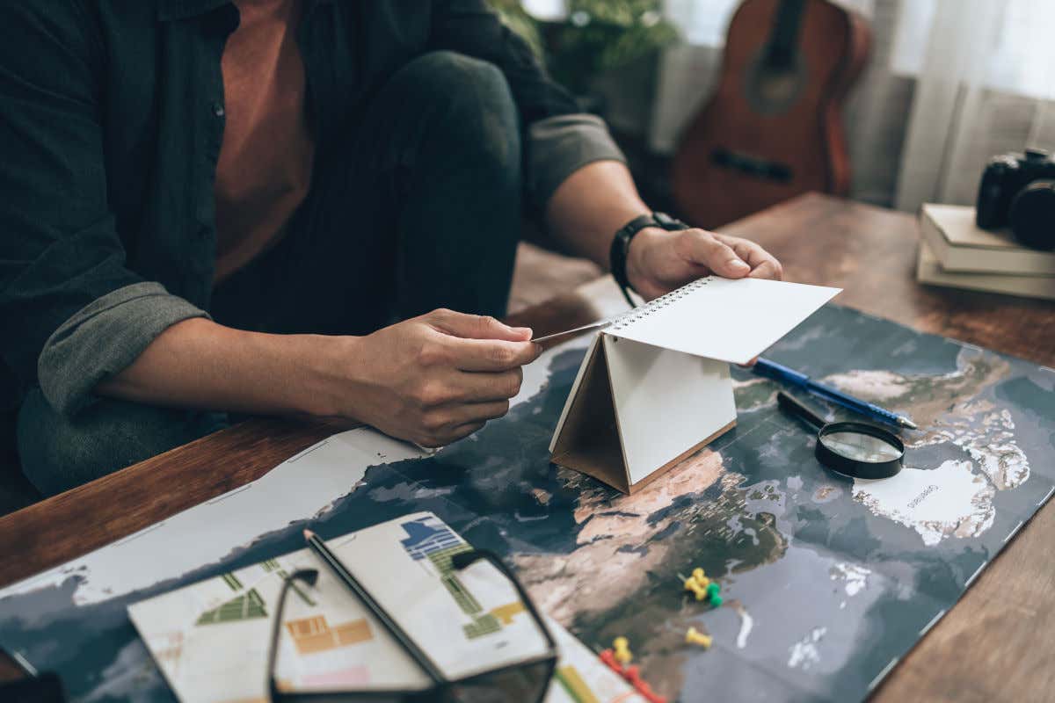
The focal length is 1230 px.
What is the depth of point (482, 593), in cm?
70.9
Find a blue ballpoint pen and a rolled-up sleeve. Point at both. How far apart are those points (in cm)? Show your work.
Blue ballpoint pen: at (828, 392), depth ~ 94.2 cm
Rolled-up sleeve: at (105, 342), depth ~ 85.0 cm
Offset in the image plane ~ 52.2 cm
Depth offset = 94.2 - 85.0 = 9.2 cm
Total distance = sqrt(offset in the image plane**2 + depth offset**2) = sqrt(52.2**2 + 9.2**2) = 53.0 cm
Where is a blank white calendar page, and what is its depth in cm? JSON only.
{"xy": [723, 316], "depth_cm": 84.4}
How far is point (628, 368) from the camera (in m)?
0.814
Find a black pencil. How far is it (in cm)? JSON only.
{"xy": [374, 607], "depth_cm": 68.7}
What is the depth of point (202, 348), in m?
0.864
